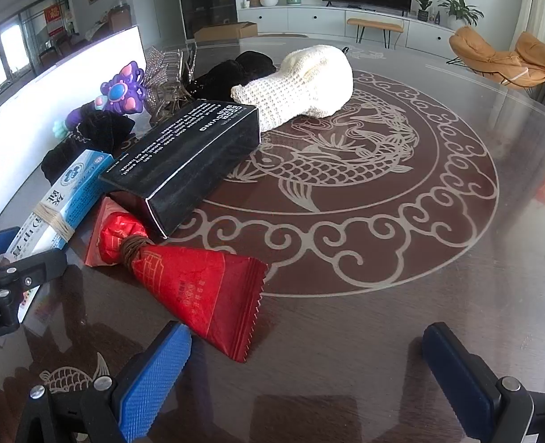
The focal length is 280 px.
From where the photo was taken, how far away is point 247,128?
18.6 centimetres

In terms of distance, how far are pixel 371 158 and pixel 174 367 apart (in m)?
0.178

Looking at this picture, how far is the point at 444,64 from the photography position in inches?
15.05

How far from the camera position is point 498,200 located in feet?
0.499

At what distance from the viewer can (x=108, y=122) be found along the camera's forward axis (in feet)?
0.734

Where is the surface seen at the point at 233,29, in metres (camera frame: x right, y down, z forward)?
(-0.449, -1.929, 2.267)

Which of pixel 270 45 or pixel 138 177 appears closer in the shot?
pixel 138 177

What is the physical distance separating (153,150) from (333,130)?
13.9 cm

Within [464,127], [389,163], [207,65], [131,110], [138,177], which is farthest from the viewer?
[207,65]

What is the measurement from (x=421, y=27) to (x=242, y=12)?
1843mm

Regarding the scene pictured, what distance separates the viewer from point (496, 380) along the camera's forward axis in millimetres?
51

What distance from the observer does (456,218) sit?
14.4 centimetres

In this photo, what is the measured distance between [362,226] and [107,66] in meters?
0.435

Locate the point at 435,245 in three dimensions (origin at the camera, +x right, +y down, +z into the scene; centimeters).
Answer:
(9.0, 1.2, 13.3)

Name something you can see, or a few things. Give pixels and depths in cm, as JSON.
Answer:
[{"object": "dark patterned table", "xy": [390, 251], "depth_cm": 13.4}]

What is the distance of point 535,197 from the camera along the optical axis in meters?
0.151

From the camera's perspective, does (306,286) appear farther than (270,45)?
No

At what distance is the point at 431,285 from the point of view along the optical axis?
11.8cm
